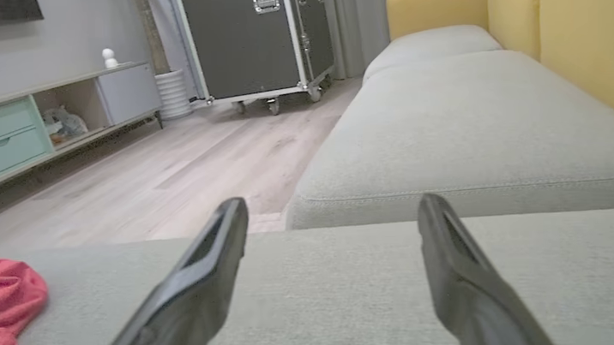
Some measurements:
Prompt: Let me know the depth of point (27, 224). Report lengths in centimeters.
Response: About 182.9 centimeters.

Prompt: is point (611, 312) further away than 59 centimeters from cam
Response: Nope.

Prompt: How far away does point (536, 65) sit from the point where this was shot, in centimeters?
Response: About 110.5 centimeters.

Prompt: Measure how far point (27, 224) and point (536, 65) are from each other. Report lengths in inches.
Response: About 78.9 inches.

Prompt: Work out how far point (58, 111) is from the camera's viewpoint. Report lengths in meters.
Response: About 2.558 meters.

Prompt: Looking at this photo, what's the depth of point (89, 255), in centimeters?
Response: About 52.3 centimeters.

